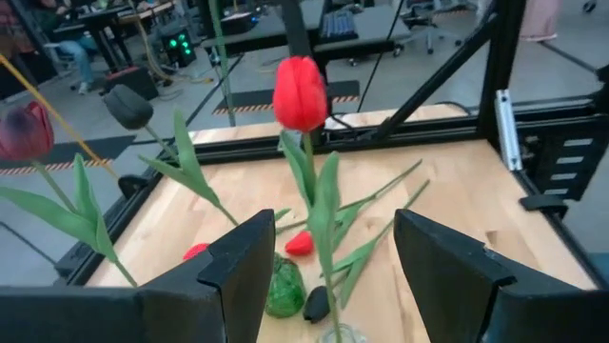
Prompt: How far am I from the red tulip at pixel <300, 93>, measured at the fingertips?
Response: It measures 0.105 m.

